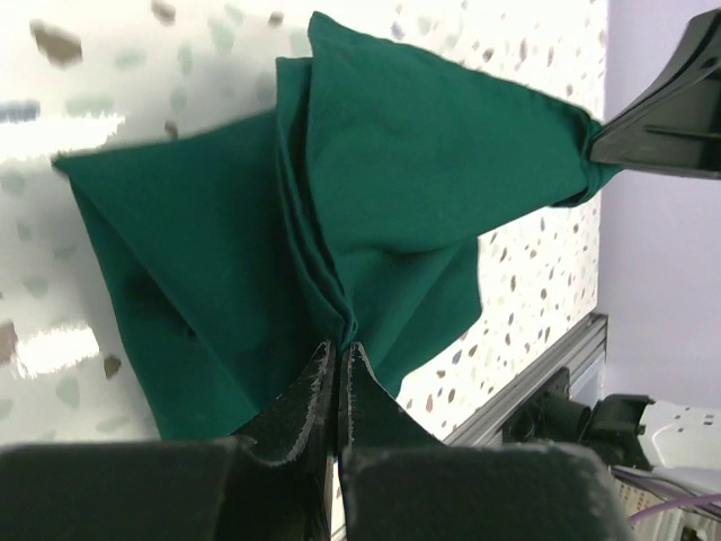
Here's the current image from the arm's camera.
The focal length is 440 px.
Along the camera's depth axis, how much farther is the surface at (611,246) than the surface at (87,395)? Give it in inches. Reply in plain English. I'd say 22 in.
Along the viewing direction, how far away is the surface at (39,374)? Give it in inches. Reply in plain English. Roughly 8 in.
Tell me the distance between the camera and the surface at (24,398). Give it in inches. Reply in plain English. The surface at (24,398) sits about 8 in away.
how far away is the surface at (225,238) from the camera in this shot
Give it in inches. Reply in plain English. About 8 in from the camera.
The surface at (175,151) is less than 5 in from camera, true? No.
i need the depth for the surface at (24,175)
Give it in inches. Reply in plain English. The depth is 8 in.
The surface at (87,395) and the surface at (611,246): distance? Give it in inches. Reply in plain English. Best guess: 32 in.
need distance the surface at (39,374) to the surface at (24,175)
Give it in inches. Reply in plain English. Close to 4 in.
